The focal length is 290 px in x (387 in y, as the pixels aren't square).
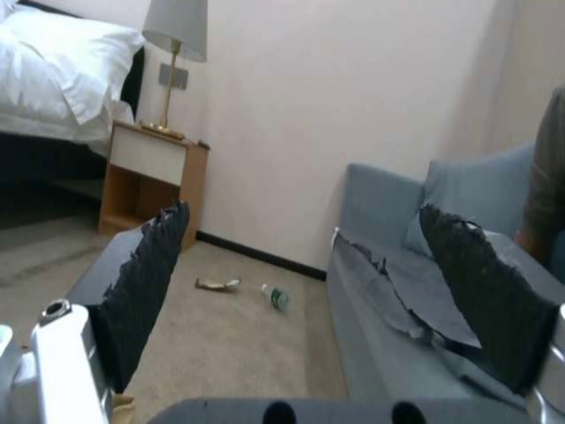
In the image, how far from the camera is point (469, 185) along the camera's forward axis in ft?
4.267

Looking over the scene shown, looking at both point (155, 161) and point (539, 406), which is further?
point (155, 161)

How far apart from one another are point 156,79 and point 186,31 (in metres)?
0.491

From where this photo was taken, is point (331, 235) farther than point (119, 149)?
Yes

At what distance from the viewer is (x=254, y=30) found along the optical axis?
1.761 meters

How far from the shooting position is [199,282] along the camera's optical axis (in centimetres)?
126.5

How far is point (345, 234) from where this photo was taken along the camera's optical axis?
135.4 centimetres

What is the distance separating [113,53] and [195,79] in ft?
1.486

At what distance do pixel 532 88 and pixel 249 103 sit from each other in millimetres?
1506

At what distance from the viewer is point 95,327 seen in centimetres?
6.6

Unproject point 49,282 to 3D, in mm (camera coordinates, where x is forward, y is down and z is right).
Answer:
(958, 174, -787)

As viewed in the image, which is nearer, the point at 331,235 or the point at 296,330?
the point at 296,330

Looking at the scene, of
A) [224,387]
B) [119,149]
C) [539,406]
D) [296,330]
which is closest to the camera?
[539,406]

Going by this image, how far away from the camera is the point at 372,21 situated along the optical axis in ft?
5.639

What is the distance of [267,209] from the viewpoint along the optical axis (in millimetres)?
1833

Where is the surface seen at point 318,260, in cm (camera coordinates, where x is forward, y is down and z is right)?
(184.1, 22.6, 23.1)

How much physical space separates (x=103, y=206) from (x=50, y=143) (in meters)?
0.329

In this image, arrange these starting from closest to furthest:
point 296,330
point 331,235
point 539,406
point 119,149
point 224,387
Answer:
point 539,406 < point 224,387 < point 296,330 < point 119,149 < point 331,235

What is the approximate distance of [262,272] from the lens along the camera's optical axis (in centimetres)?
167.4

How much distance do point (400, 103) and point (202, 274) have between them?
1.378 m

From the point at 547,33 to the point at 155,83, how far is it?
2.135 meters

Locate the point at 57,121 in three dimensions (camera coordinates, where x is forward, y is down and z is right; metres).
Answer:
(1.135, -0.276, -0.898)

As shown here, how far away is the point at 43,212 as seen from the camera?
148.6cm
